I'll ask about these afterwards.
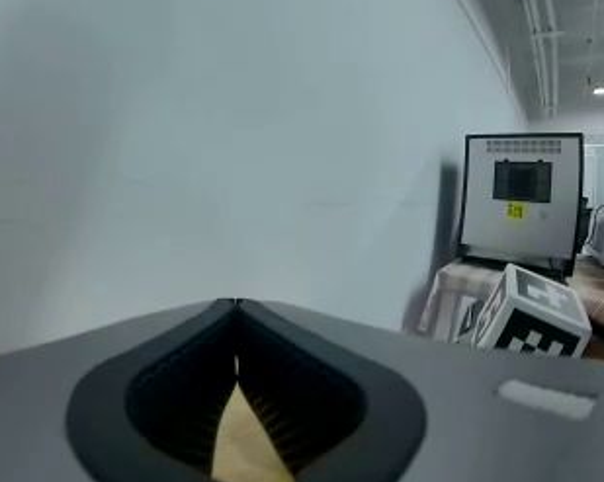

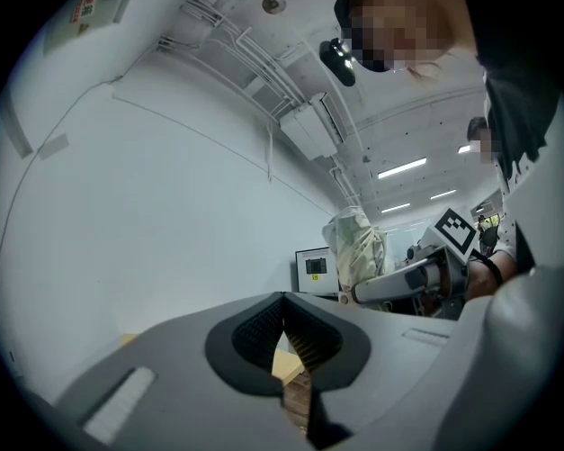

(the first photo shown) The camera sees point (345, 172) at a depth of 687 mm.
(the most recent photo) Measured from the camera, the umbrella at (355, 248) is 176 mm away.
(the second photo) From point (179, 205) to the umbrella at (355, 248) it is 923 mm.
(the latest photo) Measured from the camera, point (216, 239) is 864 mm away.
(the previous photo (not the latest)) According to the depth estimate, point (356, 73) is 656 mm from the camera.
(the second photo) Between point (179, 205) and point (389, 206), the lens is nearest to point (179, 205).
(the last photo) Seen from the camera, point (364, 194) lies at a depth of 5110 mm.
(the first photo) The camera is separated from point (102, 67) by 276 mm.
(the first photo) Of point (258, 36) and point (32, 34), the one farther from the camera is point (258, 36).
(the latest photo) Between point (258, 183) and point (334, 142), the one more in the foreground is point (258, 183).
